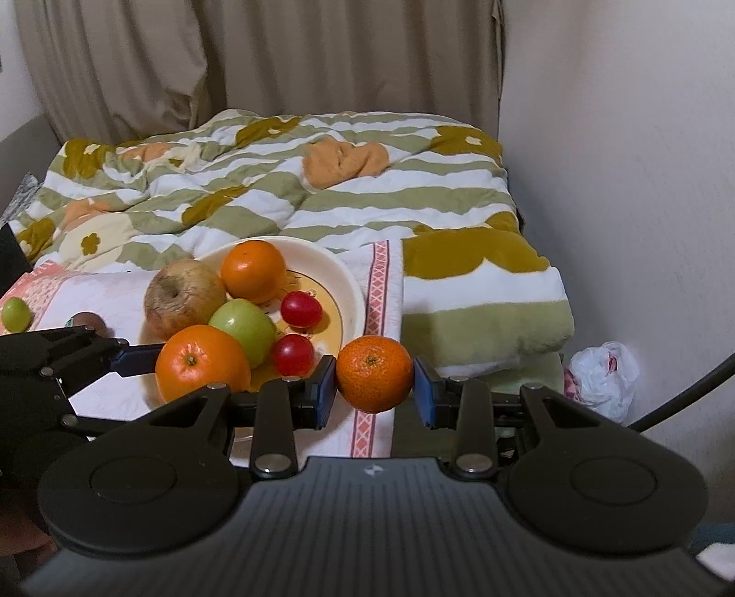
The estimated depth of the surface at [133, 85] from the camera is 39.0 inches.
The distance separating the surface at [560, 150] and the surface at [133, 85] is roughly 61.7 inches.
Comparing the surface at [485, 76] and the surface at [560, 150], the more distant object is the surface at [485, 76].
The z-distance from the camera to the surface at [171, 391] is 6.4 inches.
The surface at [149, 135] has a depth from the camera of 46.2 inches.
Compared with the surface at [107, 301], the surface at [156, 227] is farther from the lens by 15.7 inches.
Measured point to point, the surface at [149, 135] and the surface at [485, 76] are 55.1 inches apart.
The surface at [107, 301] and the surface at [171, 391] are 10.0 inches apart.
